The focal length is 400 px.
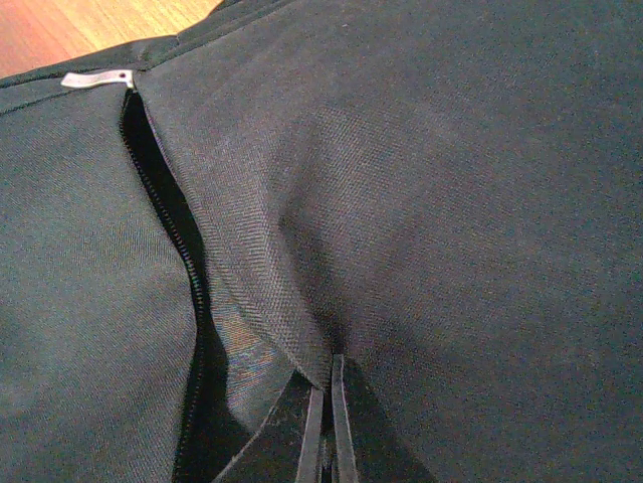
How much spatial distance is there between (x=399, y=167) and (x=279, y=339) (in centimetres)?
8.0

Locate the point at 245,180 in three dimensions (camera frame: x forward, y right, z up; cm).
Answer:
(12.5, -2.4, 1.9)

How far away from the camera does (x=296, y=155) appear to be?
134 mm

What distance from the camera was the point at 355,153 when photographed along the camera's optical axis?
0.464 ft

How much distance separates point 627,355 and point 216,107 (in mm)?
185

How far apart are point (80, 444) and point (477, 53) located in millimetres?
222

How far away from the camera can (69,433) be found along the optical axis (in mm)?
138

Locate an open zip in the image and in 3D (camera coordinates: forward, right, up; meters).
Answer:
[166,211], at (0.153, -0.061, 0.011)

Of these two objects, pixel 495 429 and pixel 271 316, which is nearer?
pixel 271 316

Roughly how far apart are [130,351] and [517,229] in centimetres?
15.6

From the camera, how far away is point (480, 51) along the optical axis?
0.577ft

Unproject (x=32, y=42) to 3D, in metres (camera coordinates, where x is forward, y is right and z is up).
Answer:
(0.300, -0.223, 0.152)

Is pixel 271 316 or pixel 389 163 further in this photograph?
pixel 389 163

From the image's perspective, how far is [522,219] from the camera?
159 millimetres

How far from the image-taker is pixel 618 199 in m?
0.17

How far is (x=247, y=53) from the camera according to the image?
0.17 metres

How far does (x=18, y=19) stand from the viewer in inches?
12.06
